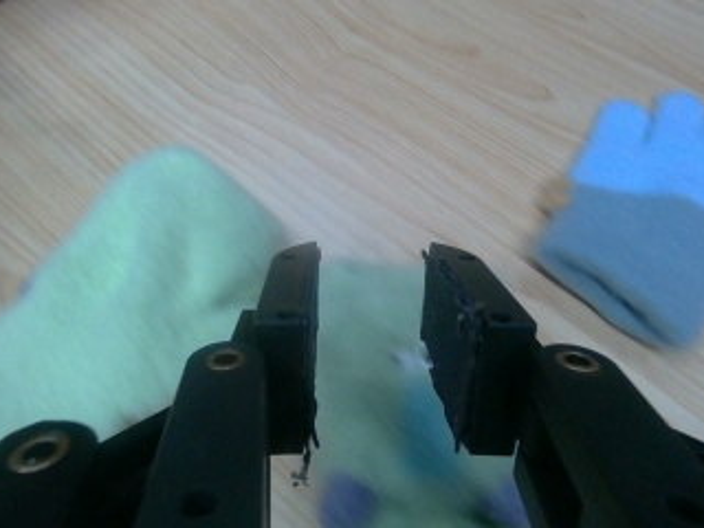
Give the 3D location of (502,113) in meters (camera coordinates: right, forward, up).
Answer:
(0.068, 0.220, 0.068)

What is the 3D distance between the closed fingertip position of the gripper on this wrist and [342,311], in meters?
0.051

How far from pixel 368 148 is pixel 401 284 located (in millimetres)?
66

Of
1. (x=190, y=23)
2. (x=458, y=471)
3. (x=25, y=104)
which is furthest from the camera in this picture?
(x=190, y=23)

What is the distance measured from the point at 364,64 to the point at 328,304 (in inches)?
5.07

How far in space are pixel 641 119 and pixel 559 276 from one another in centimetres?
9.4

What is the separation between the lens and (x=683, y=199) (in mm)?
186

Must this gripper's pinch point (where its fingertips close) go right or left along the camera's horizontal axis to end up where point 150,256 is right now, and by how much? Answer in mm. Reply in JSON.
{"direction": "left", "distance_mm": 67}

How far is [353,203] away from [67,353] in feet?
0.373

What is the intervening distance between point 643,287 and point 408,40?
0.158 metres

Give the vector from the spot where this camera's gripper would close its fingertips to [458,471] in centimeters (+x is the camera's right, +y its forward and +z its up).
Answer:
(2.6, 1.8, -5.0)

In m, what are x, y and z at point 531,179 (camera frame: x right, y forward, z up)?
(0.074, 0.203, 0.035)

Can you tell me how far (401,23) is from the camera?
24.7cm

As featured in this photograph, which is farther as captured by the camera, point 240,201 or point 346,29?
point 346,29

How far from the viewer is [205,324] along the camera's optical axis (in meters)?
0.147

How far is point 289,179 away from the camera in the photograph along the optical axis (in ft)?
0.645

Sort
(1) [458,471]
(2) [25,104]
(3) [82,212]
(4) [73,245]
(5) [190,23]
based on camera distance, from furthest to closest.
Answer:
(5) [190,23] > (2) [25,104] > (3) [82,212] > (4) [73,245] > (1) [458,471]

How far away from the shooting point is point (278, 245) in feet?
0.596

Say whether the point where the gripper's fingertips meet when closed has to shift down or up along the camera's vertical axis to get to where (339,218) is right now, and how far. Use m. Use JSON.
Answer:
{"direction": "up", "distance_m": 0.024}

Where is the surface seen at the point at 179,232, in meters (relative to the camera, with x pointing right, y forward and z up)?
(-0.057, 0.154, 0.010)

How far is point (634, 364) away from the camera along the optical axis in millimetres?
168

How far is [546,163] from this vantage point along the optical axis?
207 mm

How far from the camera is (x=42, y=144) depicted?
7.79 inches

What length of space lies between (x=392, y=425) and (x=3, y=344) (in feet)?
0.393

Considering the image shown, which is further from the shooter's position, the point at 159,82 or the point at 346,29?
the point at 346,29

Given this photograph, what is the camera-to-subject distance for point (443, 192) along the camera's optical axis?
198 mm

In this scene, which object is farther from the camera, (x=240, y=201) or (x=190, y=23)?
(x=190, y=23)
